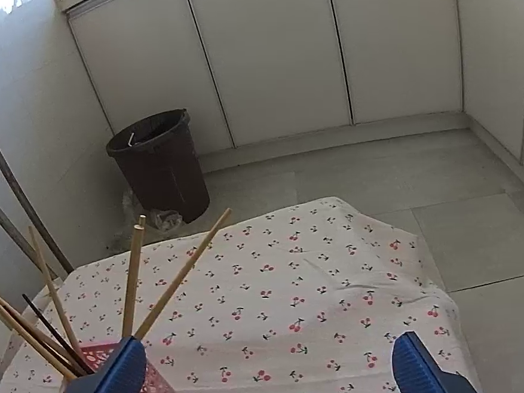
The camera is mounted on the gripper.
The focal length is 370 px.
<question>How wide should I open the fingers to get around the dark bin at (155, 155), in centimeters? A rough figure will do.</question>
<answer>21 cm.</answer>
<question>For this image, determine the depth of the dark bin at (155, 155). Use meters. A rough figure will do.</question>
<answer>0.92 m.</answer>
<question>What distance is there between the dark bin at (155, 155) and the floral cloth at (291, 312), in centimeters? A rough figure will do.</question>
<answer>69 cm.</answer>
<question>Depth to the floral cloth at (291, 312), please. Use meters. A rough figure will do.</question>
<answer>0.41 m.</answer>
